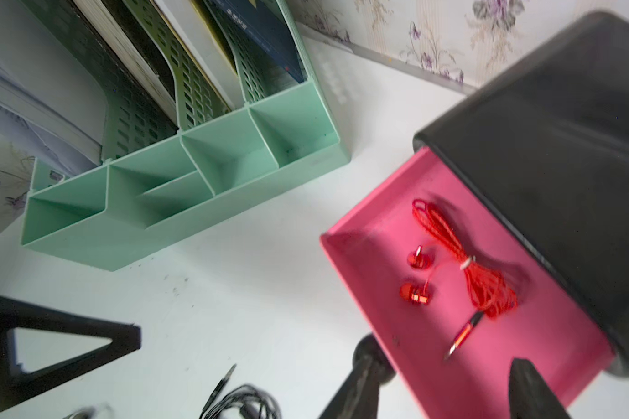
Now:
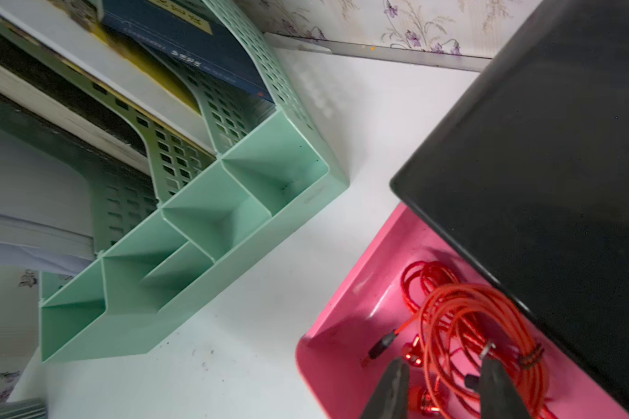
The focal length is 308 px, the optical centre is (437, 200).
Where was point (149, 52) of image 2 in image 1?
[205, 4]
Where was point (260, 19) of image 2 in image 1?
[295, 9]
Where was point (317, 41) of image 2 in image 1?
[341, 41]
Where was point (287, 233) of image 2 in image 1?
[284, 189]
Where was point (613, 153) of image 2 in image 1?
[564, 139]
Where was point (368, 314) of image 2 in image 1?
[370, 235]
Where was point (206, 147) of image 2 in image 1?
[227, 98]
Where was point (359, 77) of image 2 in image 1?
[375, 78]
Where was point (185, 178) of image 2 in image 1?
[200, 120]
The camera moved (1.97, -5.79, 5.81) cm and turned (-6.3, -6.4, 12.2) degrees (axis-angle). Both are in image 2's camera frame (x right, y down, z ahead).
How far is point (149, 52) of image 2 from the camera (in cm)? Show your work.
Match in image 1: (205, 4)
Lens distortion: small, but non-square pixels can throw off triangulation
Depth ~ 33.3 cm
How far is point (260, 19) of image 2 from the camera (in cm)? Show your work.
Match in image 1: (295, 9)
Lens distortion: small, but non-square pixels can throw off triangulation
Depth ~ 50.9 cm
